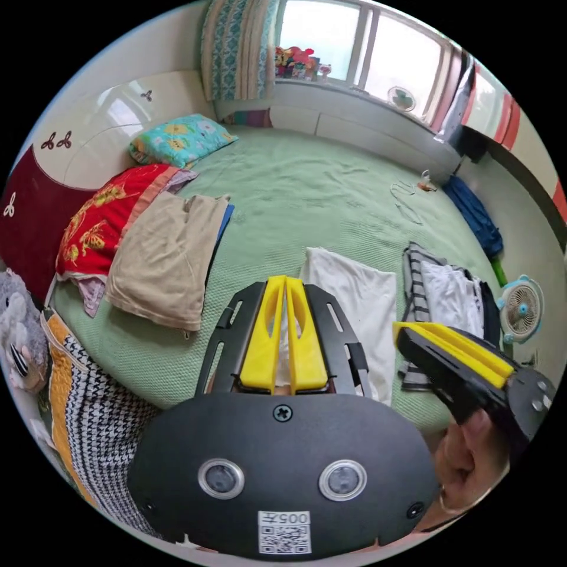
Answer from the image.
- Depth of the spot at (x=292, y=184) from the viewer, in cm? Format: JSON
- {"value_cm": 64.5}
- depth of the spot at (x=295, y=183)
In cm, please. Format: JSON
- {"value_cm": 65.0}
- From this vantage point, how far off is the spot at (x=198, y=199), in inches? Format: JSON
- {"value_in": 17.9}
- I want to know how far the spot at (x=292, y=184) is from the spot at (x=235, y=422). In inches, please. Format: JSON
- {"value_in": 30.8}
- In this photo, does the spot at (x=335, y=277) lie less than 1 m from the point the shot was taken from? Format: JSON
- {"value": true}
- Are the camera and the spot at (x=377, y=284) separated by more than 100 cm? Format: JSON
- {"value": false}
